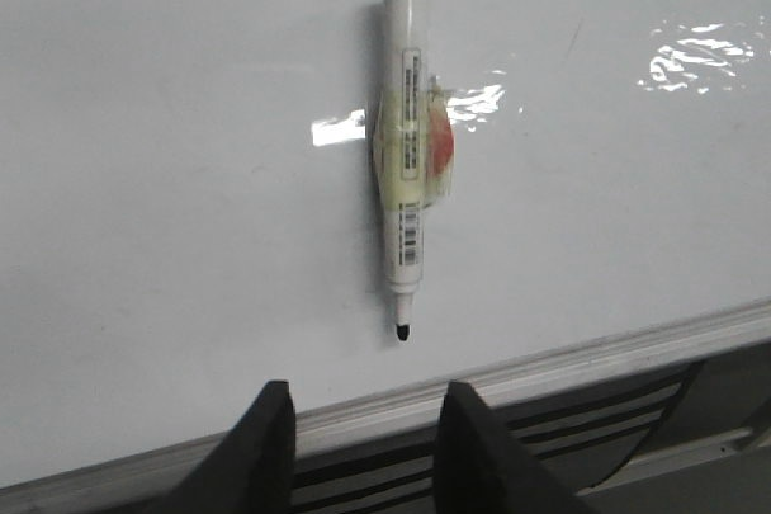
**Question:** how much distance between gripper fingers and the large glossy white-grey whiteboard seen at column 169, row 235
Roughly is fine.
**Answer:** 5 in

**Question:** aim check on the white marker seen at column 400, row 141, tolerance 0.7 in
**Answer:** nope

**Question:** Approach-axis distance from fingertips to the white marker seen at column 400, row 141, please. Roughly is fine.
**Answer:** 4 in

